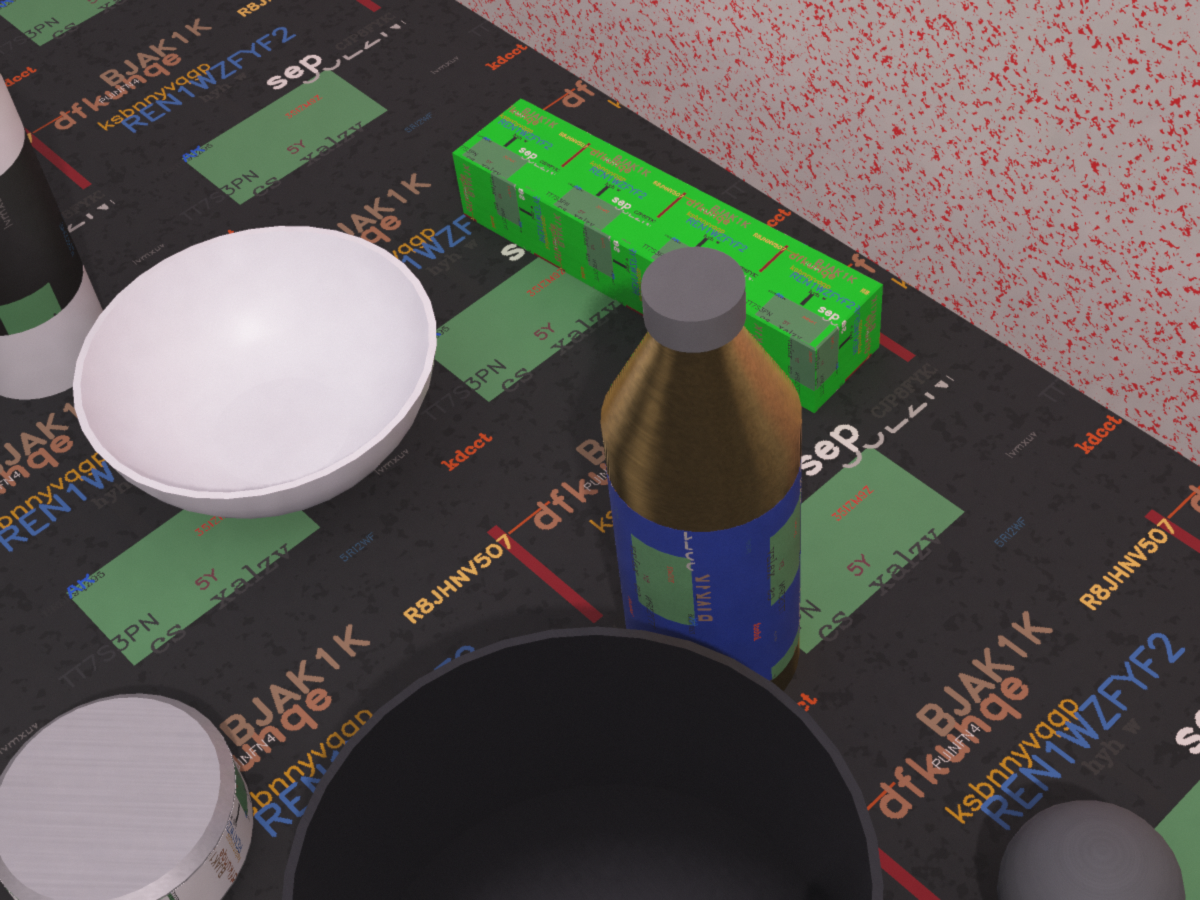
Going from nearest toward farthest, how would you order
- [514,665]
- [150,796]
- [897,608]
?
1. [514,665]
2. [150,796]
3. [897,608]

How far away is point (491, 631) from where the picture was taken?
67.1cm

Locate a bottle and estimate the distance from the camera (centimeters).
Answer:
(707, 471), 53.2 centimeters

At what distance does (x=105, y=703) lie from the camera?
0.62 metres

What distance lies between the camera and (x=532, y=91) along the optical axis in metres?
0.87

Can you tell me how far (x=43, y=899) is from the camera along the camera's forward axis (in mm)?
578

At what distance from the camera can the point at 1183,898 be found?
1.780ft

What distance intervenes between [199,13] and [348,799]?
1.741 feet

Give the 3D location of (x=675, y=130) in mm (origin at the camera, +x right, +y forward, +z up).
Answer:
(45, 1062, 191)

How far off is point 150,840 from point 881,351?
1.157ft

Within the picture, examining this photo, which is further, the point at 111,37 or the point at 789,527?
the point at 111,37

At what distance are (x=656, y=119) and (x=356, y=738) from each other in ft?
2.02

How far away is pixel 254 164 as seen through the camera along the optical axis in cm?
85.1

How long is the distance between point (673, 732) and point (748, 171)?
51.3 centimetres

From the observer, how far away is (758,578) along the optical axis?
1.891 ft

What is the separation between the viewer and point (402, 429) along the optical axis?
681 mm

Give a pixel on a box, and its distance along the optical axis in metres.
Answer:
[651, 215], 0.750 metres

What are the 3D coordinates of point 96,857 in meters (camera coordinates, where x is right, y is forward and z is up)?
(-0.166, 0.585, -0.134)
